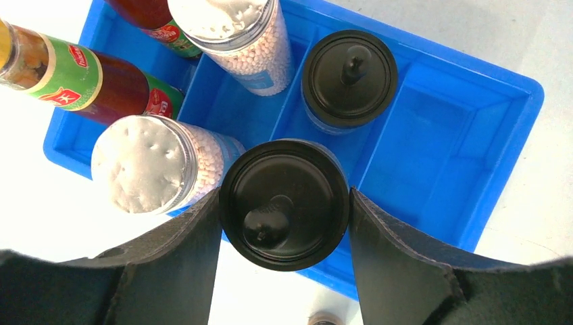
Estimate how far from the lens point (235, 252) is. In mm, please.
316 millimeters.

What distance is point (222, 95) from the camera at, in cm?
30.7 centimeters.

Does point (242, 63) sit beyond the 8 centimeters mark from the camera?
Yes.

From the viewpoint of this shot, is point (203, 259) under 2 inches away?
No.

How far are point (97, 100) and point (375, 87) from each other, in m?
0.179 meters.

